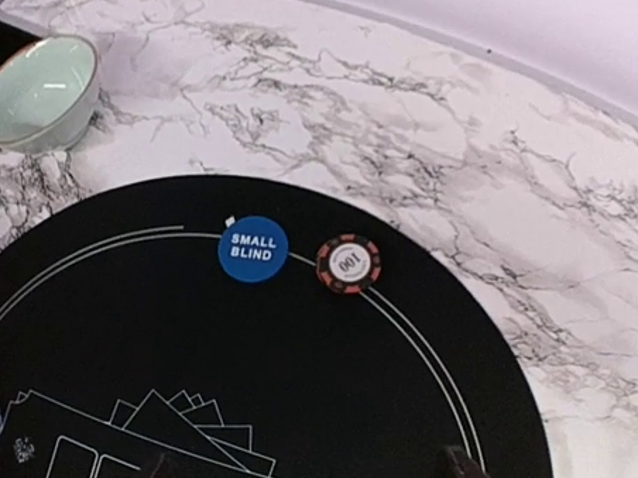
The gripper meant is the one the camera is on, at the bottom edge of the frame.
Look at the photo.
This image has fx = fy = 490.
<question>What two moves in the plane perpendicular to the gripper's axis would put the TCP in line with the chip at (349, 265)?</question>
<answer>3.1 cm to the right and 6.9 cm down.</answer>
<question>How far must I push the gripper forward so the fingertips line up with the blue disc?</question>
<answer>About 23.7 cm.</answer>
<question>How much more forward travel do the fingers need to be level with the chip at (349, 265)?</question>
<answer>About 20.8 cm.</answer>
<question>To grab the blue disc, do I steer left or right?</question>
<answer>Left.</answer>
